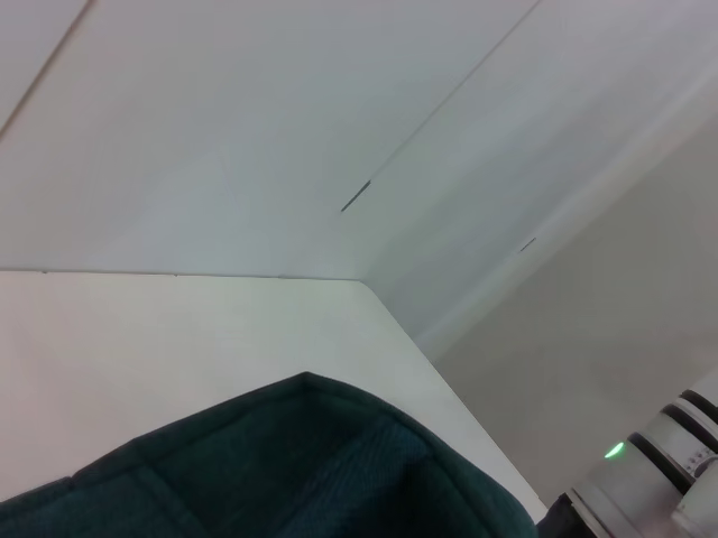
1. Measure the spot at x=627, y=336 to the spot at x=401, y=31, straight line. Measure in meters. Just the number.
1.31
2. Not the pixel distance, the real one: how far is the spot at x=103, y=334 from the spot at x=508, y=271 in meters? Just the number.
1.12
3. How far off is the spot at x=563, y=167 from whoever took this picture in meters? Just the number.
1.08
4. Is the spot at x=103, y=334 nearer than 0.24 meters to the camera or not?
no
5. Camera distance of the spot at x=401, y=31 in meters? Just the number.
0.51
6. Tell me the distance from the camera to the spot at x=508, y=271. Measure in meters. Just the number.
1.48
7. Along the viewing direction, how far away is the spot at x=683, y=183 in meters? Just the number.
1.55
